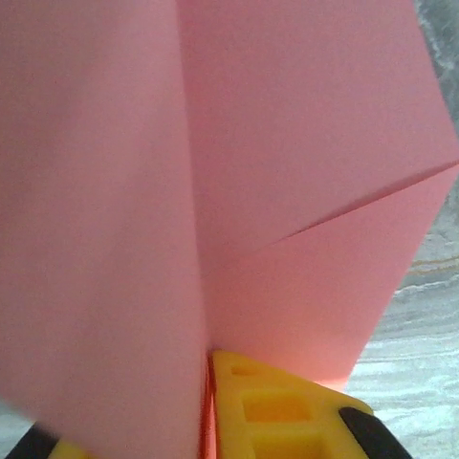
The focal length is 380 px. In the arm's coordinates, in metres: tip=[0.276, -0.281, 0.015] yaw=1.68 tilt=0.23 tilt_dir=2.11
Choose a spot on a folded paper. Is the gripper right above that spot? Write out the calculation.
Folded paper: pixel (290, 143)
Spot straight below the gripper: (203, 370)
Offset right in the image ≈ 0.018 m
Offset up in the image ≈ 0.054 m
Image right, in the arm's axes = (cos(yaw), sin(yaw)) = (cos(1.68), sin(1.68)) = (-0.109, 0.994)
Image up, in the arm's axes = (-sin(yaw), cos(yaw)) = (-0.994, -0.109)
Move = offset right × image right + offset up × image up = 0.018 × (-0.109, 0.994) + 0.054 × (-0.994, -0.109) = (-0.056, 0.012) m
New position = tip + move = (0.276, -0.281) + (-0.056, 0.012) = (0.220, -0.269) m
Distance to move = √((-0.056)² + 0.012²) = 0.057 m
Lined up (within 0.02 m)? 0.057 ≥ 0.02, so no
